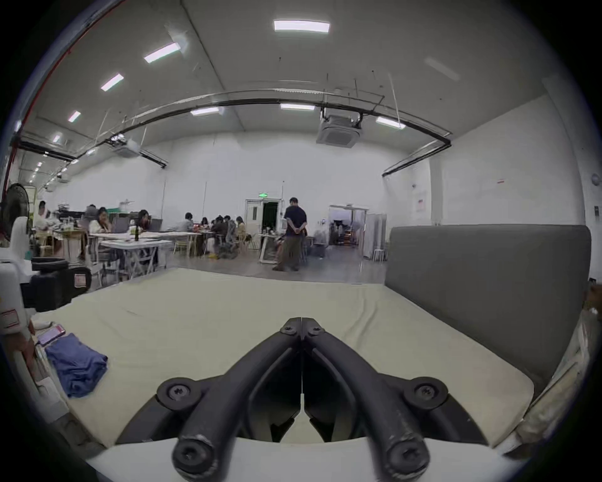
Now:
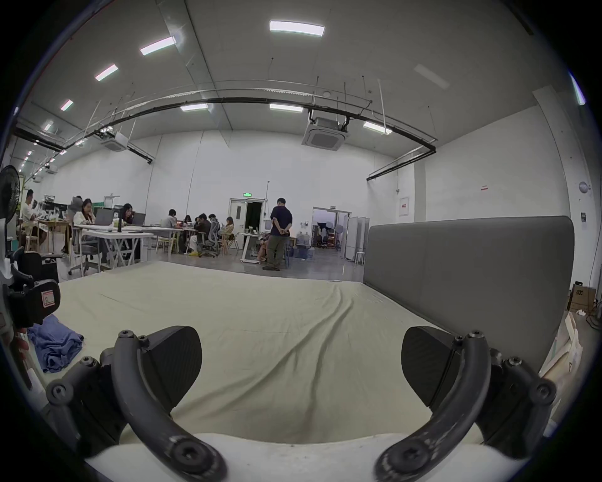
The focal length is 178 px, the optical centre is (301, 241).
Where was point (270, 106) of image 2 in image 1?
[281, 106]
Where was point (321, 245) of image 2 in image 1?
[338, 243]
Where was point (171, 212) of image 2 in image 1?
[188, 215]
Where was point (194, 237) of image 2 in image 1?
[211, 240]
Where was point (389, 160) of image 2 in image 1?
[404, 155]
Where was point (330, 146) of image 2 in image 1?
[344, 143]
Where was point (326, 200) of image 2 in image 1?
[342, 198]
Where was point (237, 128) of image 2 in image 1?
[250, 129]
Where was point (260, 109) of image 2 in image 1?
[271, 109]
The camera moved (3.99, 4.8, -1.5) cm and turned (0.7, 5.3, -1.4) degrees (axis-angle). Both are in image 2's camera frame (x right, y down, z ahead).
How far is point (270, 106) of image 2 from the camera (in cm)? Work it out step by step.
Same point in image 1: (281, 106)
Lens distortion: too large to triangulate
Depth ~ 500.4 cm
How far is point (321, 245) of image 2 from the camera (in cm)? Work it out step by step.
Same point in image 1: (338, 243)
Lens distortion: small
With the camera's turn undone = (338, 243) rotated by (-0.7, -5.3, 1.4) degrees = (321, 246)
Disparity in y = 246 - 245 = 1 px, too small to triangulate
Depth ~ 861.9 cm
